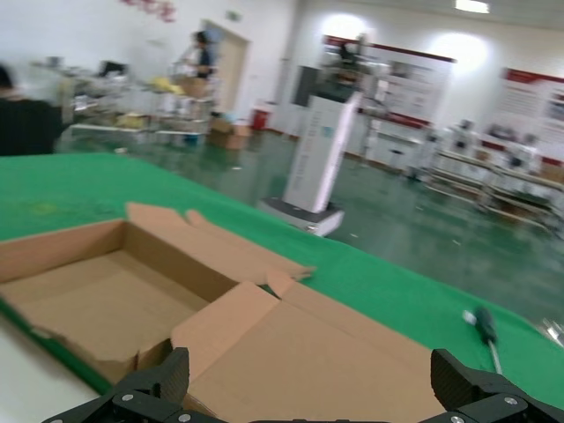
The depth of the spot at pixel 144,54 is 498 centimeters.
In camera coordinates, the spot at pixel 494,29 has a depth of 551 centimeters.
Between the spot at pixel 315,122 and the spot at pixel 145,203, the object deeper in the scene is the spot at pixel 315,122.
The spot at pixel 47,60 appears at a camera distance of 387 centimeters.
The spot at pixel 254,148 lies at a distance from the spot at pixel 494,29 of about 437 centimeters.
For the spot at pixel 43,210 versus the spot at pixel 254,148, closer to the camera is the spot at pixel 43,210.
